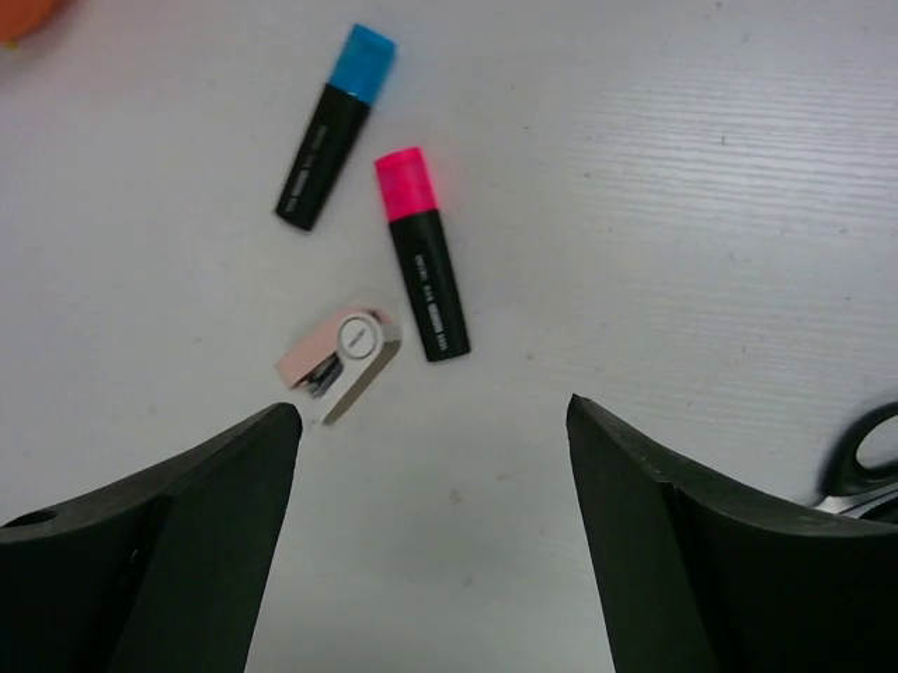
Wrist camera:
<question>Which side of the blue-capped highlighter at pixel x=330, y=126 are the gripper jaws on in the image, right or left?</question>
<answer>right</answer>
<question>Does the distance from the fingertips to the pink-capped highlighter at pixel x=421, y=254, in a straight line, come to at most 0.06m?</question>
<answer>no</answer>
<question>To get to the pink-capped highlighter at pixel x=421, y=254, what vertical direction in the photo does the blue-capped highlighter at pixel x=330, y=126 need to move in?</question>
<answer>down</answer>
